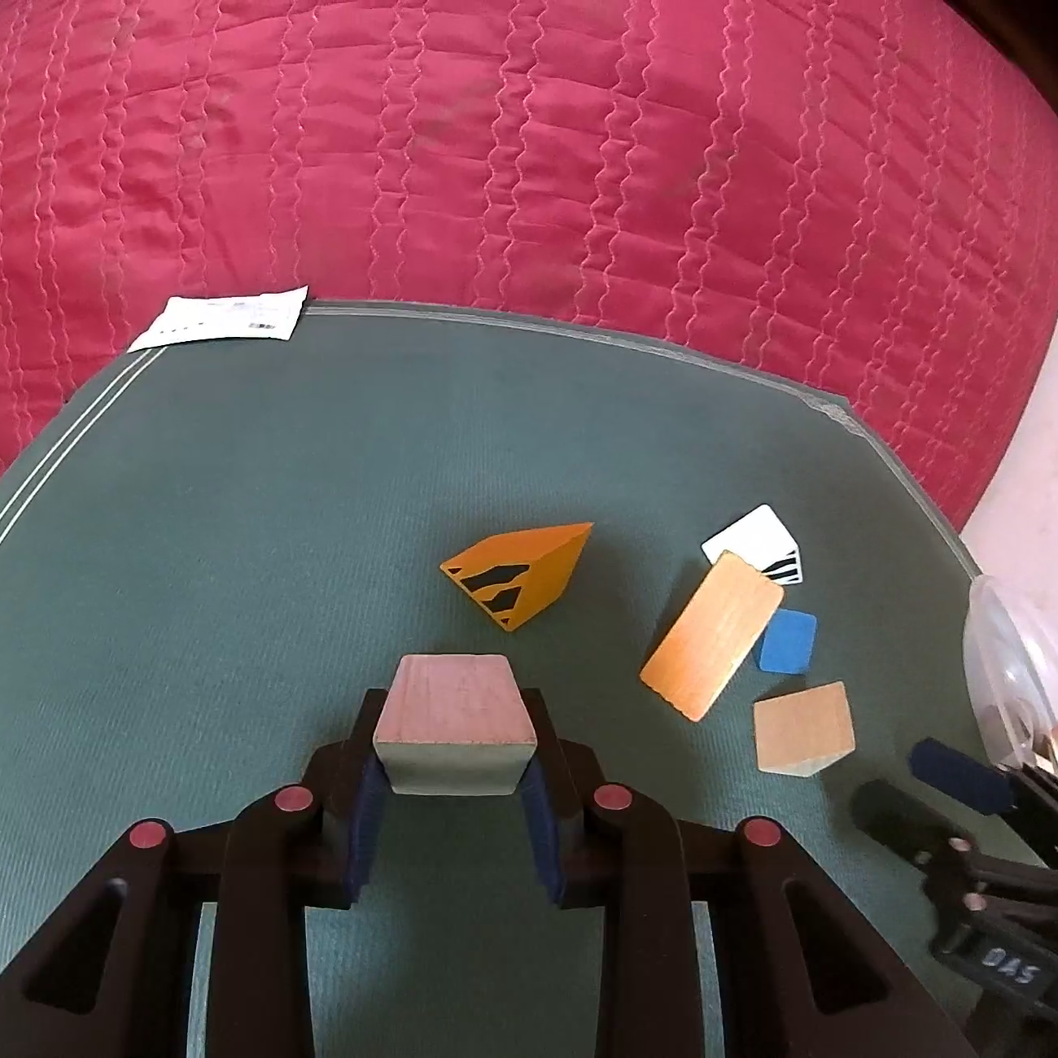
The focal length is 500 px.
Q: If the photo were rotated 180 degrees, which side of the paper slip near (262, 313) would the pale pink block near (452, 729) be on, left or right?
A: left
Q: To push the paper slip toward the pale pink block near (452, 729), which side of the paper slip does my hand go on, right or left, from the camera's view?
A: left
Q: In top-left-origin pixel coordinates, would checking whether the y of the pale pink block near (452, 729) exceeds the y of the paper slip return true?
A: yes
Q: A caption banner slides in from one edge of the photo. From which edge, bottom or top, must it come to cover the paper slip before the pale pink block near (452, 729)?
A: top
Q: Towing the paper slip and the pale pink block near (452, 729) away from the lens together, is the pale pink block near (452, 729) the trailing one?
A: yes
